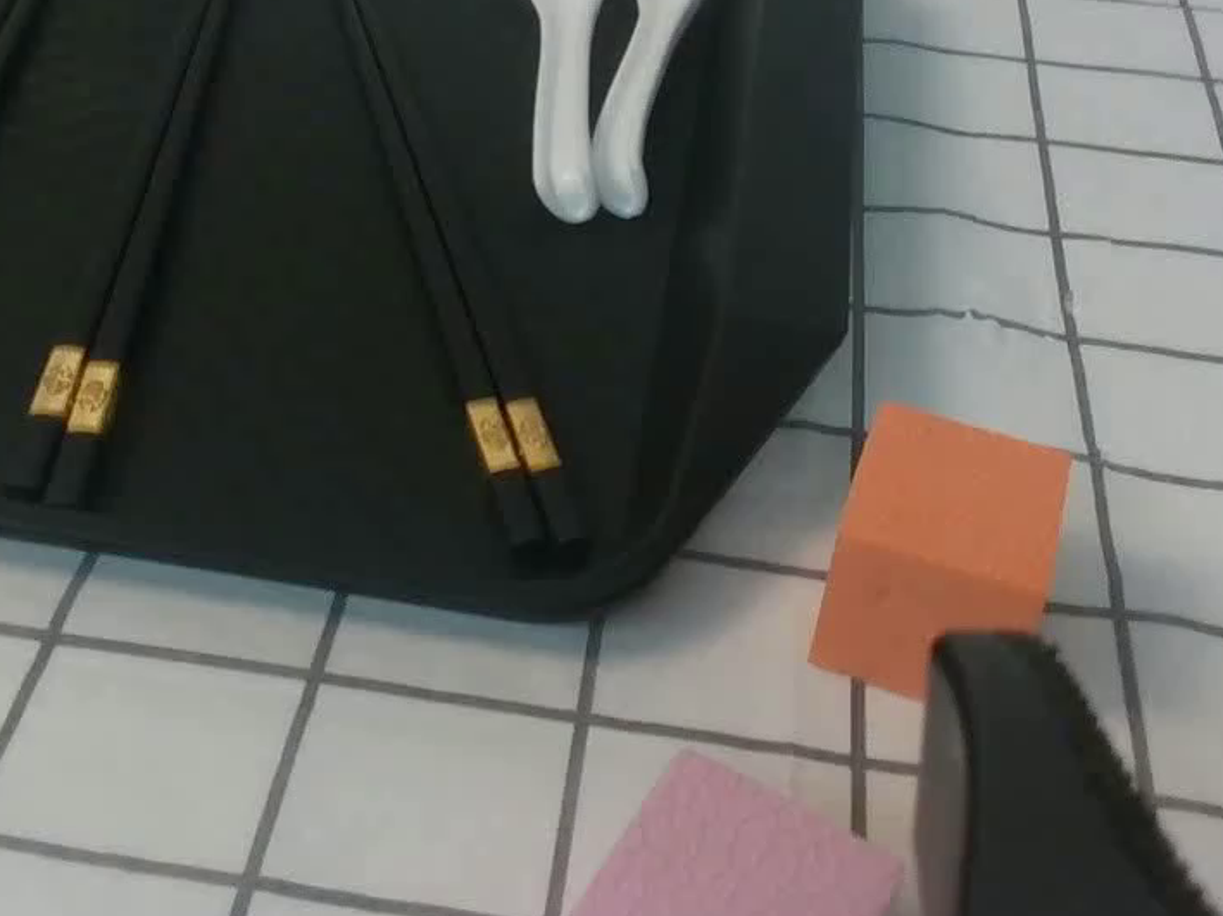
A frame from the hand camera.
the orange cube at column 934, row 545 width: 0.035 m.
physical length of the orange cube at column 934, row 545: 0.049 m.
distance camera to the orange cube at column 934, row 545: 0.263 m.
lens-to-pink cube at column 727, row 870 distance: 0.235 m.
